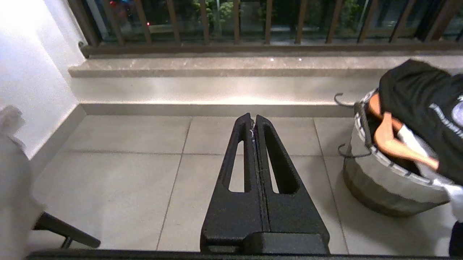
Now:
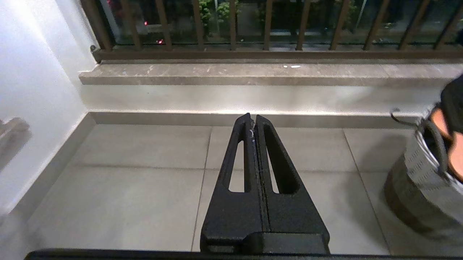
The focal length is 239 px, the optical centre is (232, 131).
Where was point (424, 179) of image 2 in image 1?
[360, 154]
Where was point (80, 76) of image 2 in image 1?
[69, 70]
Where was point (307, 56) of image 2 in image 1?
[275, 50]
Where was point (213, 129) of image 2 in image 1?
[193, 118]
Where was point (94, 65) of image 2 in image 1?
[82, 59]
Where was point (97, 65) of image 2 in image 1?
[85, 59]
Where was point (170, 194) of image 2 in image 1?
[149, 175]
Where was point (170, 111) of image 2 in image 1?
[153, 102]
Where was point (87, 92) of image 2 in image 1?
[77, 85]
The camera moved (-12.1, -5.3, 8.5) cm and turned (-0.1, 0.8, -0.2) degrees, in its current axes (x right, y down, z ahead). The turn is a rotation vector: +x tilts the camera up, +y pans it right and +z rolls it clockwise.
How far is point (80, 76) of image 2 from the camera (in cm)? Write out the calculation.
Same point in image 1: (69, 70)
Lens distortion: small
Corrected for the turn = (69, 70) rotated by (0.1, -0.8, 0.2) degrees = (64, 68)
Shift in x = 64 - 80 = -16 px
Pixels from centre = 64 - 232 = -168 px
Depth = (focal length * move right - pixels from centre * move ahead) / shift = (239 * (-12.1) - (-168) * 8.5) / (-16) = (-2891.9 - (-1428)) / (-16) = -1463.9 / (-16) = 91.5 cm
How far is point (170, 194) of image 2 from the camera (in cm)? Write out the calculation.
Same point in image 1: (149, 175)
Lens distortion: small
Corrected for the turn = (149, 175) rotated by (0.1, -0.8, 0.2) degrees = (145, 174)
Shift in x = 145 - 170 = -25 px
Pixels from centre = 145 - 232 = -87 px
Depth = (focal length * move right - pixels from centre * move ahead) / shift = (239 * (-12.1) - (-87) * 8.5) / (-25) = (-2891.9 - (-739.5)) / (-25) = -2152.4 / (-25) = 86.1 cm
